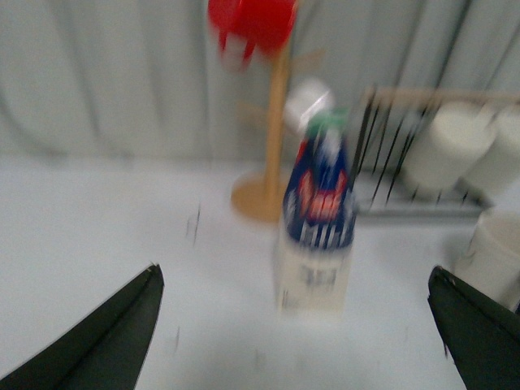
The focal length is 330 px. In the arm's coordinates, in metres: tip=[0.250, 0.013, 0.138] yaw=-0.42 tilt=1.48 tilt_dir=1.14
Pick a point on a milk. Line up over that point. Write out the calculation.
Milk: at (318, 203)
Spot straight below the gripper: below the image
Error right in the image ≈ 0.040 m
Error up in the image ≈ 0.131 m
Image right, in the arm's axes = (cos(yaw), sin(yaw)) = (cos(-0.42), sin(-0.42)) = (0.913, -0.408)
Image up, in the arm's axes = (-sin(yaw), cos(yaw)) = (0.408, 0.913)
Move = error right × image right + error up × image up = 0.040 × (0.913, -0.408) + 0.131 × (0.408, 0.913) = (0.090, 0.103) m
Target = tip + move = (0.250, 0.013) + (0.090, 0.103) = (0.340, 0.116) m
Length of the move = √(0.090² + 0.103²) = 0.137 m
Lined up to begin with (within 0.02 m)? 0.137 ≥ 0.02, so no
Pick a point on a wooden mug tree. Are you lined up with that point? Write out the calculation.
Wooden mug tree: at (276, 122)
Spot straight below the gripper: below the image
Error right in the image ≈ 0.020 m
Error up in the image ≈ 0.338 m
Image right, in the arm's axes = (cos(yaw), sin(yaw)) = (cos(-0.42), sin(-0.42)) = (0.913, -0.408)
Image up, in the arm's axes = (-sin(yaw), cos(yaw)) = (0.408, 0.913)
Move = error right × image right + error up × image up = 0.020 × (0.913, -0.408) + 0.338 × (0.408, 0.913) = (0.156, 0.300) m
Target = tip + move = (0.250, 0.013) + (0.156, 0.300) = (0.406, 0.313) m
Length of the move = √(0.156² + 0.300²) = 0.338 m
Lined up (within 0.02 m)? 0.338 ≥ 0.02, so no
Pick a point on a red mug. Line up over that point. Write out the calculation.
Red mug: at (252, 19)
Spot straight below the gripper: below the image
Error right in the image ≈ -0.018 m
Error up in the image ≈ 0.289 m
Image right, in the arm's axes = (cos(yaw), sin(yaw)) = (cos(-0.42), sin(-0.42)) = (0.913, -0.408)
Image up, in the arm's axes = (-sin(yaw), cos(yaw)) = (0.408, 0.913)
Move = error right × image right + error up × image up = -0.018 × (0.913, -0.408) + 0.289 × (0.408, 0.913) = (0.101, 0.271) m
Target = tip + move = (0.250, 0.013) + (0.101, 0.271) = (0.351, 0.284) m
Length of the move = √(0.101² + 0.271²) = 0.289 m
Lined up to begin with (within 0.02 m)? 0.289 ≥ 0.02, so no
